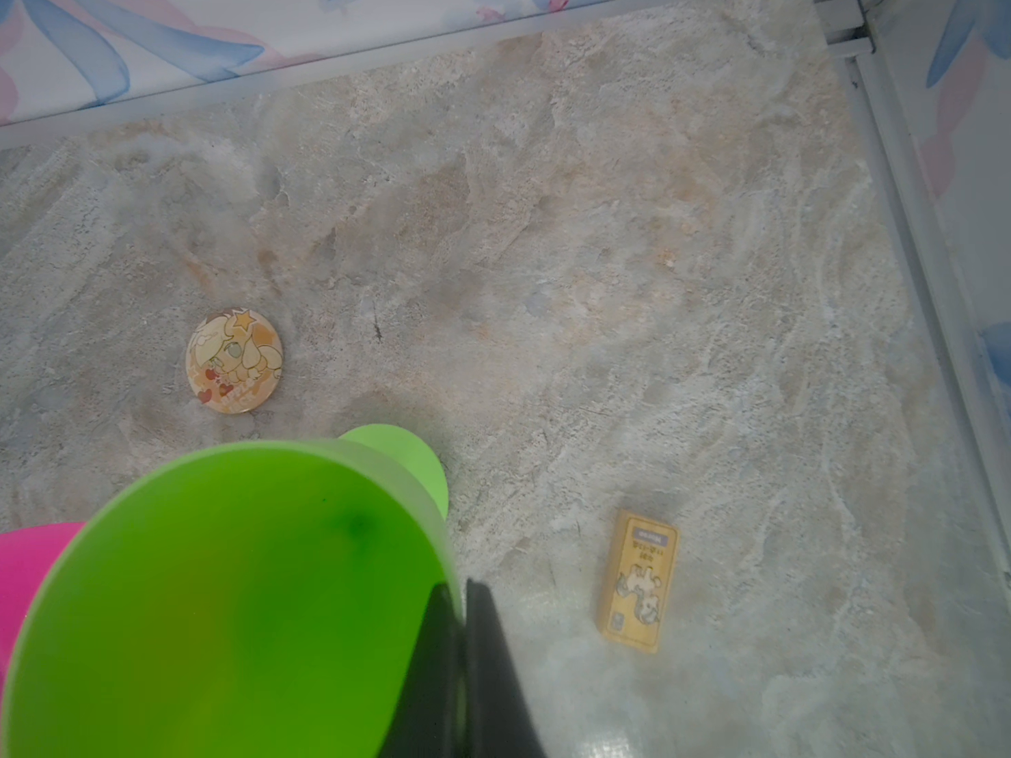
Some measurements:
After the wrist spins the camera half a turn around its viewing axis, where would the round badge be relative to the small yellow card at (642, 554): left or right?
right

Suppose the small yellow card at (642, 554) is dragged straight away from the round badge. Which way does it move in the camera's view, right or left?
right

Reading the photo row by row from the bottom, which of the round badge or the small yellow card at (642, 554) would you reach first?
the small yellow card

